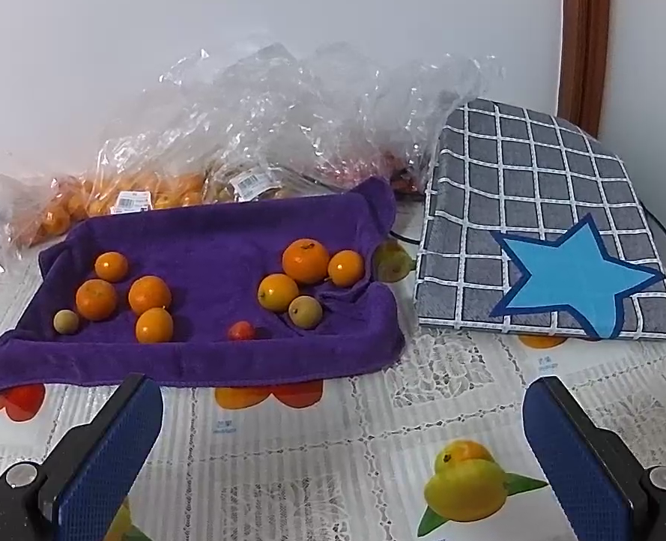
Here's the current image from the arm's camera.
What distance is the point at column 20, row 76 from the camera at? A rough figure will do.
518 mm.

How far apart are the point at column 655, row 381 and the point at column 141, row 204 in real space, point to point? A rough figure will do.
572 mm.

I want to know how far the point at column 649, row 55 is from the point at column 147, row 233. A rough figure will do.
671 mm.

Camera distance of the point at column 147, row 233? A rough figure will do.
496 mm.

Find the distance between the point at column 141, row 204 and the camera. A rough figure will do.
532 mm.

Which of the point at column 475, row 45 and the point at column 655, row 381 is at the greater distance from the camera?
The point at column 475, row 45.

